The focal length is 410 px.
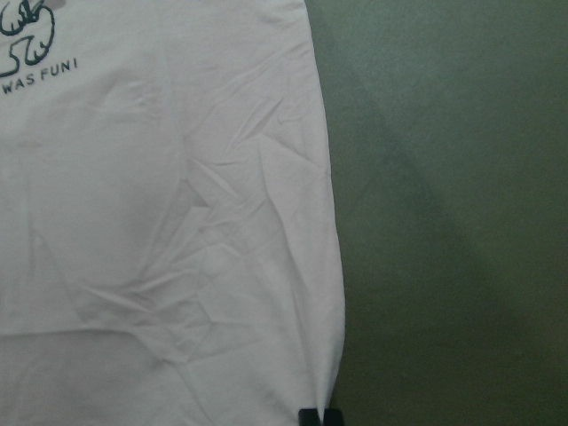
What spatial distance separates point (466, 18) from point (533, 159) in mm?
118

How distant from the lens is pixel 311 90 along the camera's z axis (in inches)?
12.30

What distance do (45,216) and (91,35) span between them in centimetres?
16.2

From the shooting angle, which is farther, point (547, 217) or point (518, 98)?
point (518, 98)

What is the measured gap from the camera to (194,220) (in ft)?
0.992

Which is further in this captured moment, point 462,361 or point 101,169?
point 101,169

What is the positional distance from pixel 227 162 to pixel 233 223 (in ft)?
0.155

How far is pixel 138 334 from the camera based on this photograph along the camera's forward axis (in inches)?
11.38

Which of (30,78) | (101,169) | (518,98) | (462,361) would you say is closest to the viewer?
(462,361)

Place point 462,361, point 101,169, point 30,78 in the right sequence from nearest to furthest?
point 462,361 < point 101,169 < point 30,78

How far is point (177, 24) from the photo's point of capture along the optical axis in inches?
13.57

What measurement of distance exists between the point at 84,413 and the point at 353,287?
20.6 cm

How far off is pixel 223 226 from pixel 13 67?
25.0 centimetres

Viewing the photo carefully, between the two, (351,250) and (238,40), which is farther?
(238,40)

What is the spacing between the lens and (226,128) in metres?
0.316

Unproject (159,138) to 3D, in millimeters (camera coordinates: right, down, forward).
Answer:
(-99, -57, 323)

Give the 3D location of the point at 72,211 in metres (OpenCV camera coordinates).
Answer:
(-0.167, 0.000, 0.322)

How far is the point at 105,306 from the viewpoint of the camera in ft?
0.974

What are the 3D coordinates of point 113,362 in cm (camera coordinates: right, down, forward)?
(-12.1, 10.6, 28.9)

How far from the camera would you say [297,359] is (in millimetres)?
247

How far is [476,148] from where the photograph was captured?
283 millimetres

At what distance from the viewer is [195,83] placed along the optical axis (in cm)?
32.9

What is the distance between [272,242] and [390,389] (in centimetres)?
12.0
